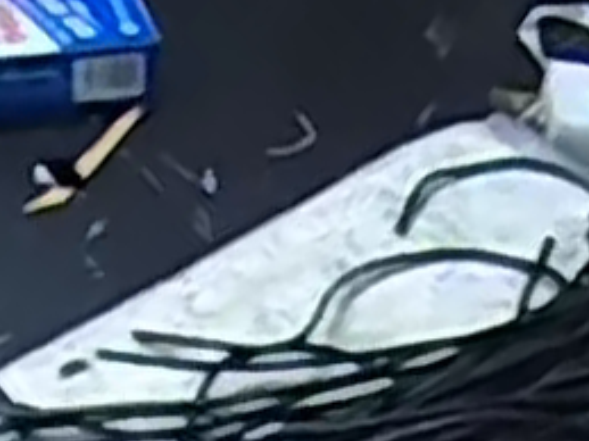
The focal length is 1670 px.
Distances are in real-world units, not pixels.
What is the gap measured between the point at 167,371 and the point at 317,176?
0.147m

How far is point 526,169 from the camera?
493 mm

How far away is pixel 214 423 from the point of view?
0.391m

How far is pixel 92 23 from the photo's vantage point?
1.767ft

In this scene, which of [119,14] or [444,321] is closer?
[444,321]

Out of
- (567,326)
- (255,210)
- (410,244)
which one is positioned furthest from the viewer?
(255,210)

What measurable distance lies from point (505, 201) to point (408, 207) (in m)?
0.030

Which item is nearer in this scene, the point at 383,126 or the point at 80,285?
the point at 80,285

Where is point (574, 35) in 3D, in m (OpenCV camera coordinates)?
(0.099, -0.066, 0.606)

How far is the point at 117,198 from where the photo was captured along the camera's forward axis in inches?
19.97

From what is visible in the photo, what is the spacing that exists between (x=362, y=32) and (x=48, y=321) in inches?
7.58

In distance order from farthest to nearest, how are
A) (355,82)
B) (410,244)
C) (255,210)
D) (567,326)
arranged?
(355,82), (255,210), (410,244), (567,326)

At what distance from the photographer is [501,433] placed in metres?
0.352

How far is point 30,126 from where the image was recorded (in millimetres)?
532

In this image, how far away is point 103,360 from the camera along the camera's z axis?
1.339ft

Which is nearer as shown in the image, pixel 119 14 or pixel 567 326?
pixel 567 326

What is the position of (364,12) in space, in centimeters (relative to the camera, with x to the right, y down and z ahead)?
(2.5, -7.5, 60.8)

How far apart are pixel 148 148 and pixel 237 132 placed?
3.2cm

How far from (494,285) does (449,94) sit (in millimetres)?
127

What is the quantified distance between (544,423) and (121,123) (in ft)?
0.711

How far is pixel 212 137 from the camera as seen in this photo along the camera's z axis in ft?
1.764

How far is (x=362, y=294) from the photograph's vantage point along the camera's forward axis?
1.461 ft

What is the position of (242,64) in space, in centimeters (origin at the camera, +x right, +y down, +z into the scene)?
(-1.8, -5.3, 56.6)
